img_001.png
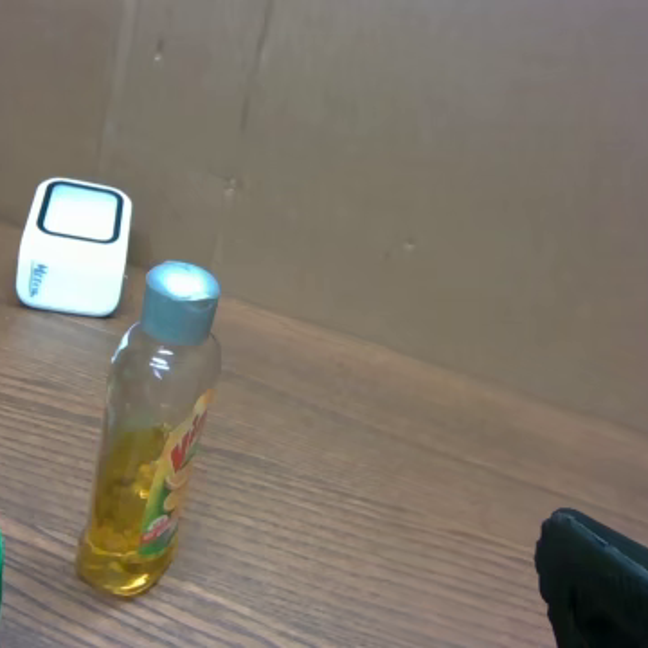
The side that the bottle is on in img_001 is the left.
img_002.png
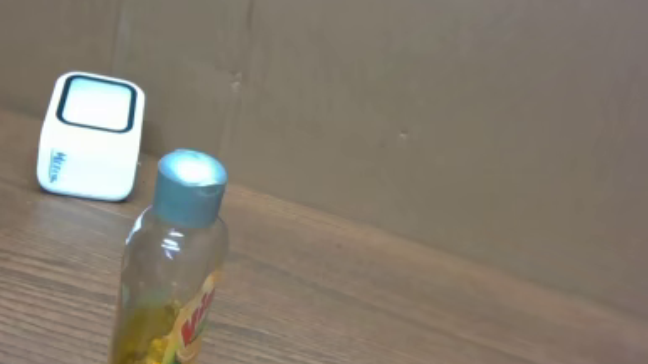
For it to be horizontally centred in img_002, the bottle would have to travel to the right.
